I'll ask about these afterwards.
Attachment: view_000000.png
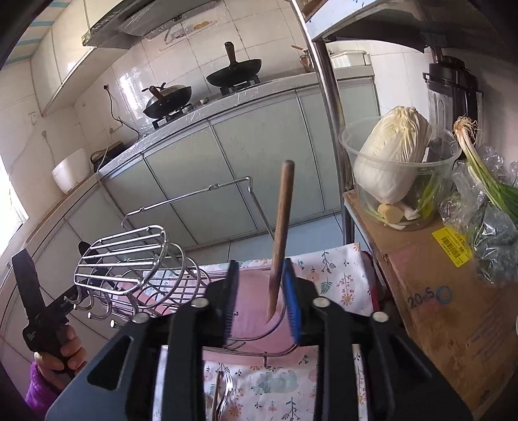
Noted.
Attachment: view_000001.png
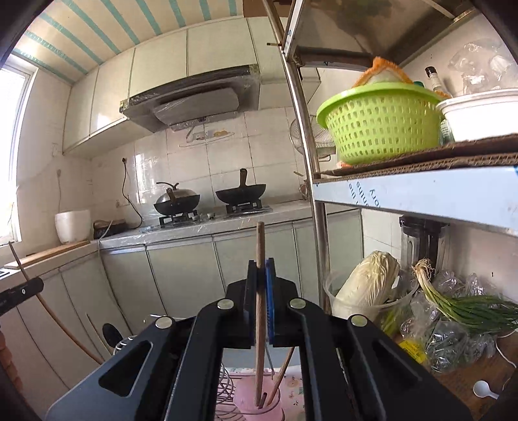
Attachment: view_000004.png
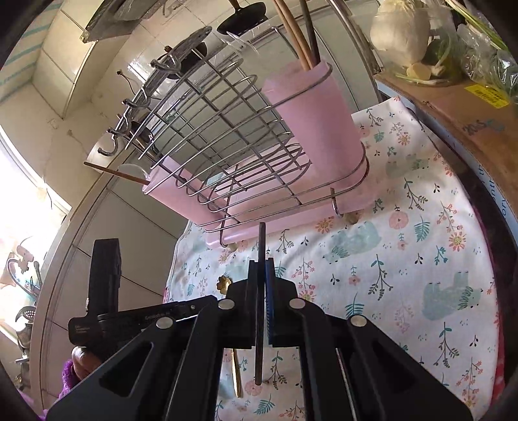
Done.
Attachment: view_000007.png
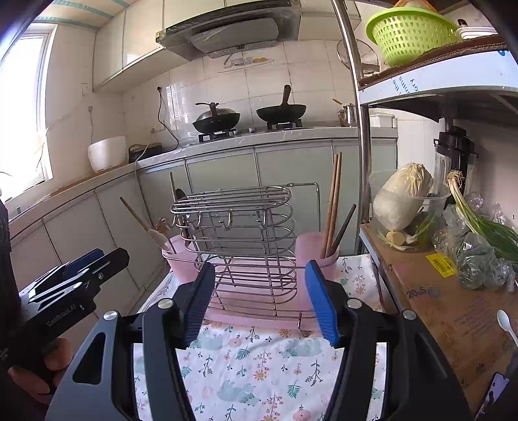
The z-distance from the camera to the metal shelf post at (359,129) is 0.460 m.
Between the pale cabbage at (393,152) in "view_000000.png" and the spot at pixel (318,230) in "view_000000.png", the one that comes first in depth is the pale cabbage at (393,152) in "view_000000.png".
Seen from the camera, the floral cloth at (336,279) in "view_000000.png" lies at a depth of 0.298 m.
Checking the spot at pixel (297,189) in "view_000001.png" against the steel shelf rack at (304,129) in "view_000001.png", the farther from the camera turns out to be the spot at pixel (297,189) in "view_000001.png".
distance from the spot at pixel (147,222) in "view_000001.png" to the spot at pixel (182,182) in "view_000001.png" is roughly 0.459 m
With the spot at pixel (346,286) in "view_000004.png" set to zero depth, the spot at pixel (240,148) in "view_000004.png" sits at 0.858 m.
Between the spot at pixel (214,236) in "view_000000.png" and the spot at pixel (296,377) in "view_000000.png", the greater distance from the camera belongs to the spot at pixel (214,236) in "view_000000.png".
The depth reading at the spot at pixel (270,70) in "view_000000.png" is 1.051 m.
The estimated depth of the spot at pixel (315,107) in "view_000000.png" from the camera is 0.738 m.
